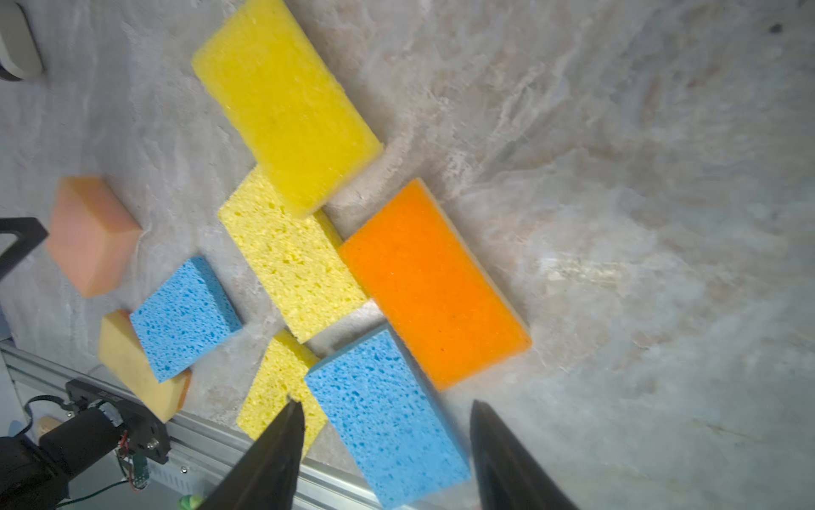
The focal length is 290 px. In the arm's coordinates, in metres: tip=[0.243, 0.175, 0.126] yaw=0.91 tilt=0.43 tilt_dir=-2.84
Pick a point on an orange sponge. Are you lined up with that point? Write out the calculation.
Orange sponge: at (408, 259)
Where the gripper would land: (435, 305)
Offset right in the picture ≈ -0.018 m
Offset up in the picture ≈ 0.026 m
Picture right, in the arm's axes = (cos(yaw), sin(yaw)) = (cos(0.91), sin(0.91)) = (0.614, 0.790)
Picture up, in the arm's axes = (-sin(yaw), cos(yaw)) = (-0.790, 0.614)
Move = offset right × picture right + offset up × picture up = -0.018 × (0.614, 0.790) + 0.026 × (-0.790, 0.614) = (-0.032, 0.002) m
New position = tip + move = (0.243, 0.175) + (-0.032, 0.002) = (0.211, 0.177) m
Distance to move = √((-0.032)² + 0.002²) = 0.032 m
Lined up (within 0.02 m)? 0.032 ≥ 0.02, so no
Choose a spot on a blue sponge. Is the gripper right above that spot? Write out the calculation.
Blue sponge: at (386, 417)
Where the gripper would land: (435, 305)
Offset right in the picture ≈ -0.034 m
Offset up in the picture ≈ -0.087 m
Picture right, in the arm's axes = (cos(yaw), sin(yaw)) = (cos(0.91), sin(0.91)) = (0.614, 0.790)
Picture up, in the arm's axes = (-sin(yaw), cos(yaw)) = (-0.790, 0.614)
Move = offset right × picture right + offset up × picture up = -0.034 × (0.614, 0.790) + (-0.087) × (-0.790, 0.614) = (0.048, -0.080) m
New position = tip + move = (0.243, 0.175) + (0.048, -0.080) = (0.291, 0.095) m
Distance to move = √(0.048² + (-0.080)²) = 0.093 m
Lined up (within 0.02 m)? 0.093 ≥ 0.02, so no
